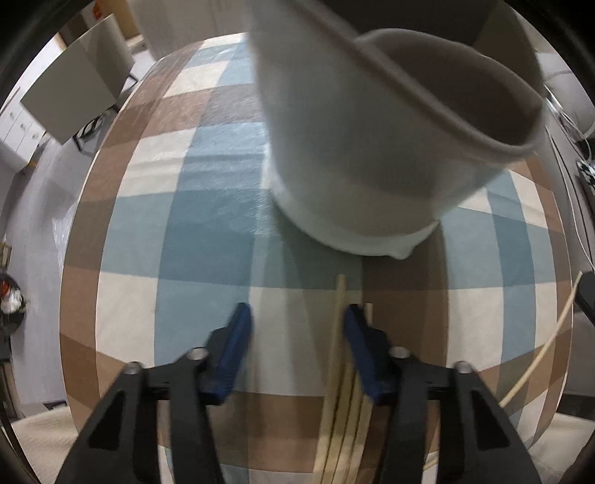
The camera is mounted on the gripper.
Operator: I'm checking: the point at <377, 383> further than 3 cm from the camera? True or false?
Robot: True.
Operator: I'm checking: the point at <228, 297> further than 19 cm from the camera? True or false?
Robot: False.
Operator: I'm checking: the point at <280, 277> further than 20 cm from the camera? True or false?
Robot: False.
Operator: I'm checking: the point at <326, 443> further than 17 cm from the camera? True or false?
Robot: False.
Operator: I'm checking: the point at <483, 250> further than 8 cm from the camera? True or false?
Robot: True.
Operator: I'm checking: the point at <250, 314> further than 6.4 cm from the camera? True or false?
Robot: True.
